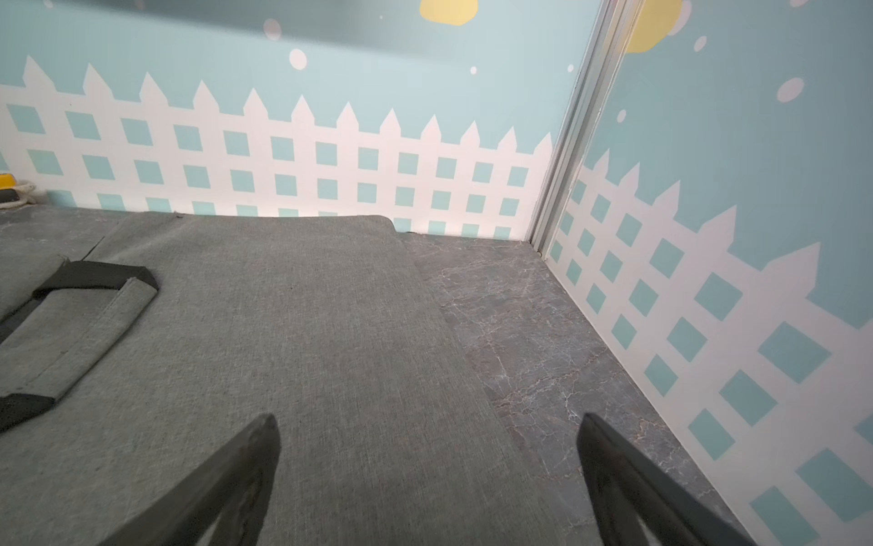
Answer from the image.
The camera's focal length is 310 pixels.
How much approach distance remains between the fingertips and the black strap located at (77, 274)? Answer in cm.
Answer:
15.8 cm
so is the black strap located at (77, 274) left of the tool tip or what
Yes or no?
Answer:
yes
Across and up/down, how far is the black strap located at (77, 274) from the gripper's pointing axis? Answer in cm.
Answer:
29.3 cm left; 3.0 cm down
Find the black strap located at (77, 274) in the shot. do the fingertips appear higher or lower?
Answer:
lower
